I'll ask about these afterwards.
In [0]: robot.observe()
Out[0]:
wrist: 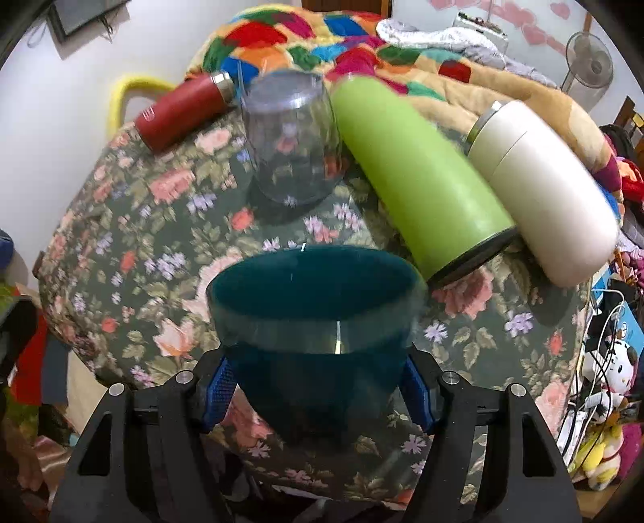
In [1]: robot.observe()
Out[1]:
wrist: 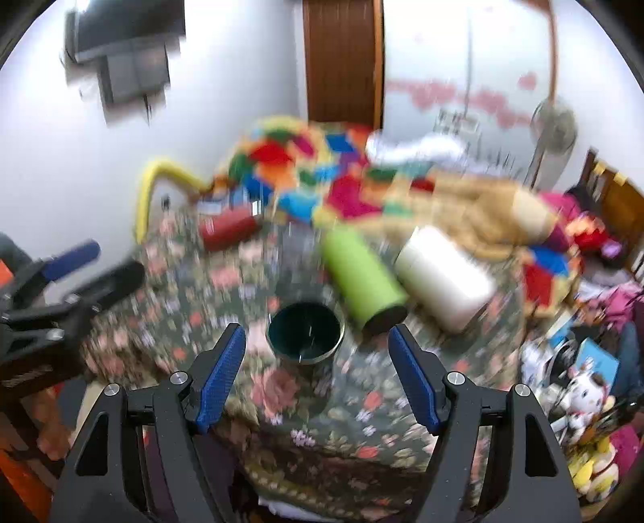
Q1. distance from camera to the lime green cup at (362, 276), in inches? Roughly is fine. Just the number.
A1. 12

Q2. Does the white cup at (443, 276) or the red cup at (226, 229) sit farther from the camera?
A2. red cup

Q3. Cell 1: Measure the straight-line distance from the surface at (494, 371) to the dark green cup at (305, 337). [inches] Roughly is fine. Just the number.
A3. 10

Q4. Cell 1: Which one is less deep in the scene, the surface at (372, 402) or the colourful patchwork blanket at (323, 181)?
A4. surface at (372, 402)

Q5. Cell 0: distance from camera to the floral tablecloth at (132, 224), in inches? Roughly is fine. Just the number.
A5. 8

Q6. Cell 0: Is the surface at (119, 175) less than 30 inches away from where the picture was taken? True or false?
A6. True.

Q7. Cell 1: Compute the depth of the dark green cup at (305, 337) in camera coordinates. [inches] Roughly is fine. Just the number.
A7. 11

